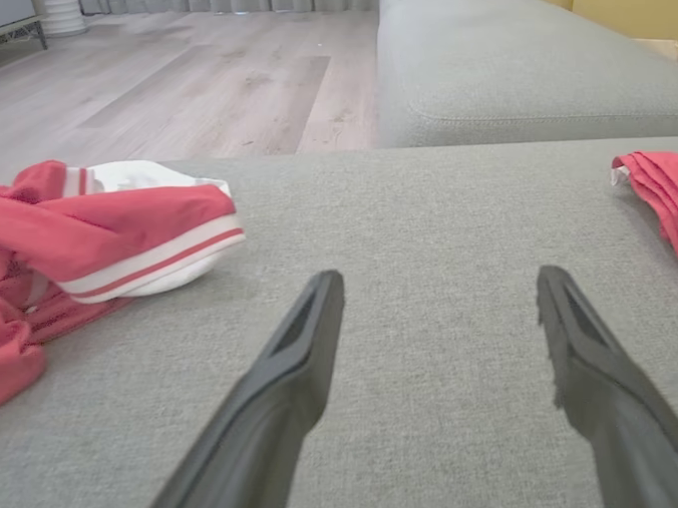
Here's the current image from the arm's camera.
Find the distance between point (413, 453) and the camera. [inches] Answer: 8.0 in.
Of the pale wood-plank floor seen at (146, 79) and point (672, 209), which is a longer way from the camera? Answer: The pale wood-plank floor seen at (146, 79).
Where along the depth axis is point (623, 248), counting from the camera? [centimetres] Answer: 28.4 cm.
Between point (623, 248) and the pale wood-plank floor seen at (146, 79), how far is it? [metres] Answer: 2.256 m.
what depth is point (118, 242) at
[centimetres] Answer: 28.7 cm.
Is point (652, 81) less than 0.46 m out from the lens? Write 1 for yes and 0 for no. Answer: 0
